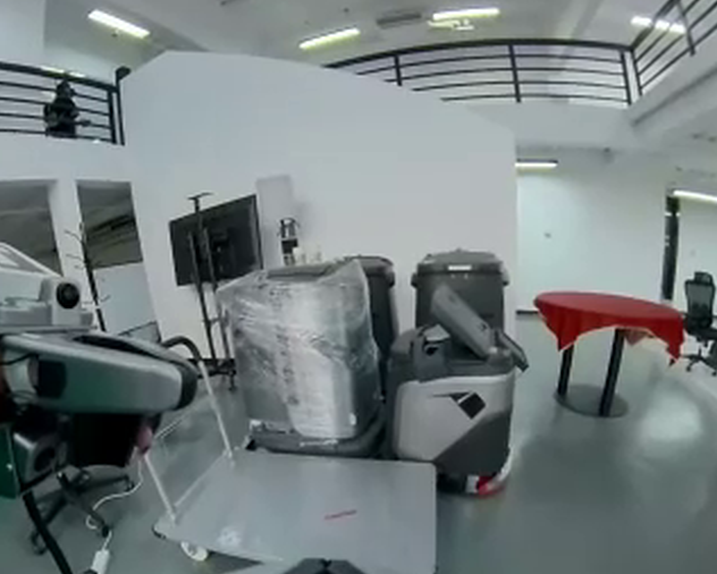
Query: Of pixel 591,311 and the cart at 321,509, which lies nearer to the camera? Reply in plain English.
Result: The cart at 321,509 is the nearer one.
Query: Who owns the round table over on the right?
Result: I can't tell who owns the table from a photo.
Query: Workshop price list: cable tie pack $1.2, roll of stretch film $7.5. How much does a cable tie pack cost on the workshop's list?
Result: A cable tie pack costs $1.2.
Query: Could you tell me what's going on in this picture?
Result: It shows a bright indoor space with white walls and a railed upper level, where a flat platform cart stands in front of several bulky grey machines, one wrapped in clear plastic, near a round table with a cloth over it.
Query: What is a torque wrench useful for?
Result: It lets you tighten a bolt or nut to a specific torque.
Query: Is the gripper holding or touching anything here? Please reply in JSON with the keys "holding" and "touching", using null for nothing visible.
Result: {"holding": null, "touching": null}
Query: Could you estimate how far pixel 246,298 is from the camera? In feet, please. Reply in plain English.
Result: I'd say 5.2ft.
